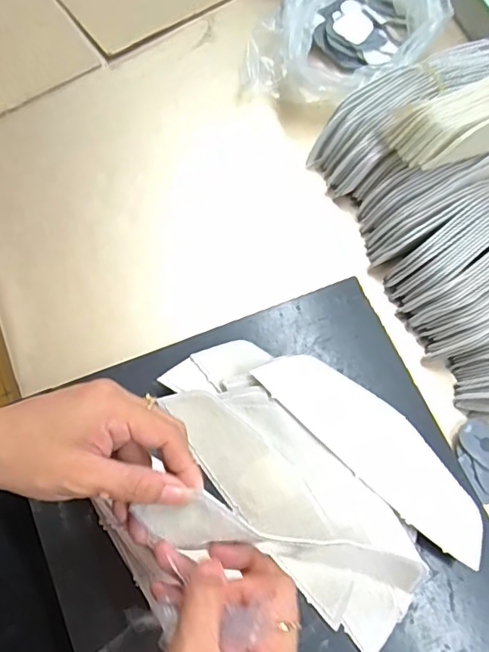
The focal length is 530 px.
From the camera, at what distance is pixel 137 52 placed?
0.564 meters

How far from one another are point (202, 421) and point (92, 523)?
0.107 m

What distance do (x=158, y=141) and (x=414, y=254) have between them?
26.2 cm

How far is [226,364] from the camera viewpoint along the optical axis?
1.293 ft

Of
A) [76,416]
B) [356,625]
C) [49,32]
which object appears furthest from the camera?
[49,32]

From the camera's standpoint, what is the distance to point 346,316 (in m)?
0.443

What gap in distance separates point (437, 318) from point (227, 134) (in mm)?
262

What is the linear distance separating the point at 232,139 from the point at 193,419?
28.8cm

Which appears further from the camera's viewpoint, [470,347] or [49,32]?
[49,32]

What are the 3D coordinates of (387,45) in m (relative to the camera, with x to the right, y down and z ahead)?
(0.137, -0.272, 0.568)

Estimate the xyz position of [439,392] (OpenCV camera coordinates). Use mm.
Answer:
(157, 56, 445)

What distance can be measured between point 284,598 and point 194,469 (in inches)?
3.06

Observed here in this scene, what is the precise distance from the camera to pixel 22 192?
48.6 centimetres

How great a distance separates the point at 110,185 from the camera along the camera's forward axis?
50.0 centimetres

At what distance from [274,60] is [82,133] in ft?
0.656

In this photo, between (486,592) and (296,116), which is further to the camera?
(296,116)

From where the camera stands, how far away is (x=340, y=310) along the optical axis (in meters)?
0.444

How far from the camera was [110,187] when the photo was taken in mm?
499

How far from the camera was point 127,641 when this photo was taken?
276 millimetres

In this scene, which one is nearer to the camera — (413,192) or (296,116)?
(413,192)

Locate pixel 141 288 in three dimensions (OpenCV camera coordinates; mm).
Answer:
(-91, -31, 462)

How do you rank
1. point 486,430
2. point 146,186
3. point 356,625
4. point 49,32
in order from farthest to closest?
point 49,32 > point 146,186 > point 486,430 > point 356,625

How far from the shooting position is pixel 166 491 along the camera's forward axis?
26.8 centimetres
